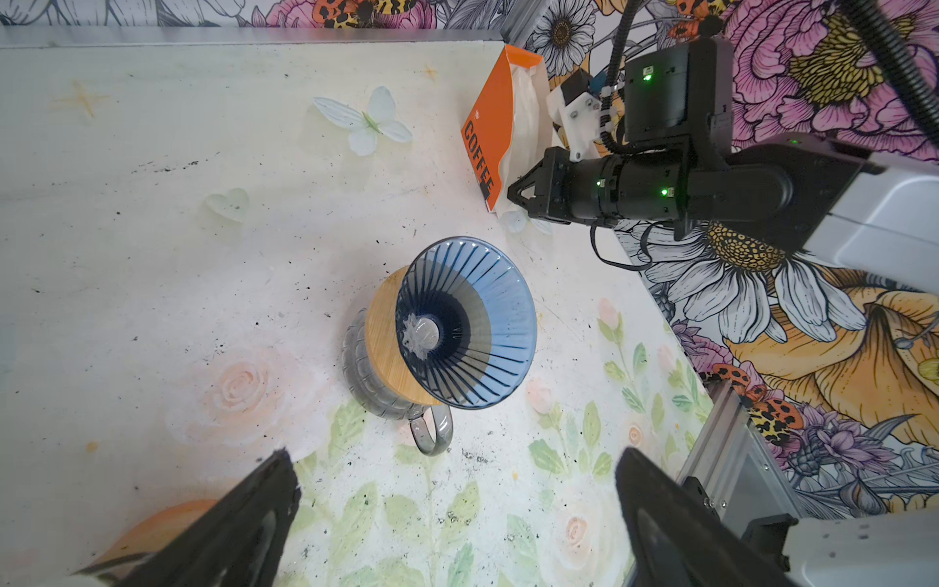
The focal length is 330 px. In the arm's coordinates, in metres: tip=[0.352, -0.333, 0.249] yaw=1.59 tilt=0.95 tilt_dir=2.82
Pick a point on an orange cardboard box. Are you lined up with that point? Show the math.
Orange cardboard box: pixel (488, 116)
Spot straight below the gripper: (337, 449)
Gap right in the picture ≈ 0.124 m
Gap up in the picture ≈ 0.355 m
Picture right, in the arm's axes = (cos(yaw), sin(yaw)) = (cos(1.59), sin(1.59)) = (-0.019, 1.000)
Picture up, in the arm's axes = (-sin(yaw), cos(yaw)) = (-1.000, -0.019)
Move = gap right × picture right + gap up × picture up = 0.124 × (-0.019, 1.000) + 0.355 × (-1.000, -0.019) = (-0.357, 0.117) m
Target = tip + move = (0.352, -0.333) + (-0.357, 0.117) = (-0.005, -0.216) m
Length of the move = √((-0.357)² + 0.117²) = 0.376 m
Lined up (within 0.02 m)? 0.376 ≥ 0.02, so no
